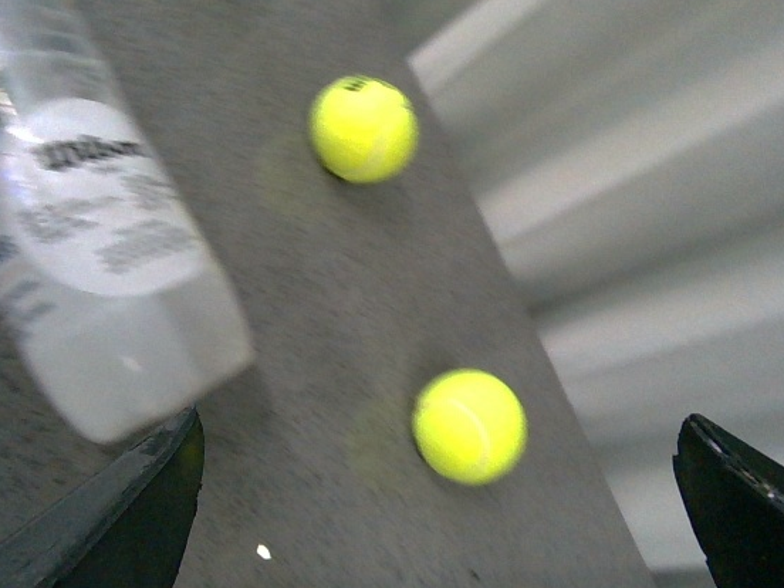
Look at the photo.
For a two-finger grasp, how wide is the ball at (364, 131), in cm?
6.9

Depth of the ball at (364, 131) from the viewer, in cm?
35.8

